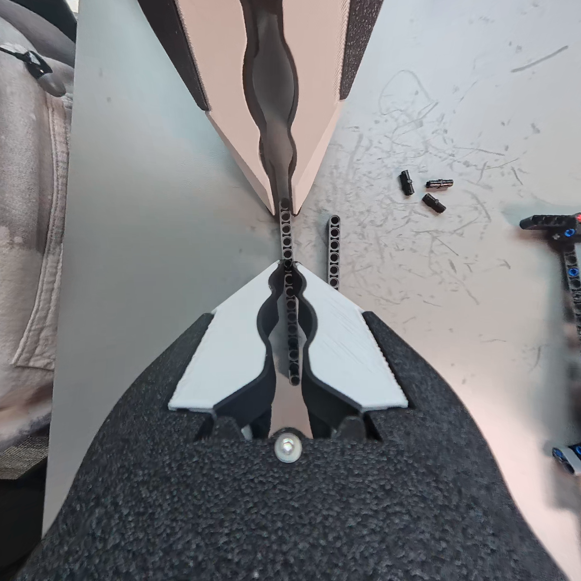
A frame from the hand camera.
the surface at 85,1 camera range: 0.16 m
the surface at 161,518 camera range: 0.04 m
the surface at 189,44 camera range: 0.10 m
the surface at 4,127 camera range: 0.13 m
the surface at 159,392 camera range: 0.07 m
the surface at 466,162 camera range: 0.17 m
